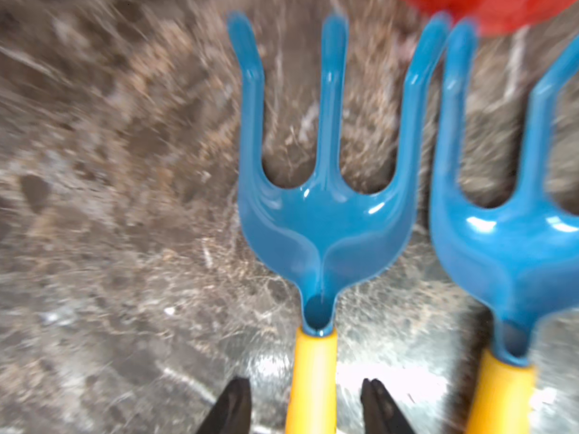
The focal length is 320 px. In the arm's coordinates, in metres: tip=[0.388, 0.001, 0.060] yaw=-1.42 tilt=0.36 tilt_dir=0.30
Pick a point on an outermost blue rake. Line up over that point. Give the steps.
Outermost blue rake: at (327, 228)
Spot straight below the gripper: (311, 349)
Gap right in the image ≈ 0.005 m
Gap up in the image ≈ 0.041 m
Image right, in the arm's axes = (cos(yaw), sin(yaw)) = (cos(-1.42), sin(-1.42)) = (0.150, -0.989)
Image up, in the arm's axes = (-sin(yaw), cos(yaw)) = (0.989, 0.150)
Move = gap right * image right + gap up * image up = 0.005 * (0.150, -0.989) + 0.041 * (0.989, 0.150) = (0.041, 0.001) m
Goal = tip + move = (0.388, 0.001) + (0.041, 0.001) = (0.429, 0.002) m
Distance to move = sqrt(0.041^2 + 0.001^2) = 0.041 m
Lined up before moving (within 0.02 m)? 0.041 >= 0.02, so no
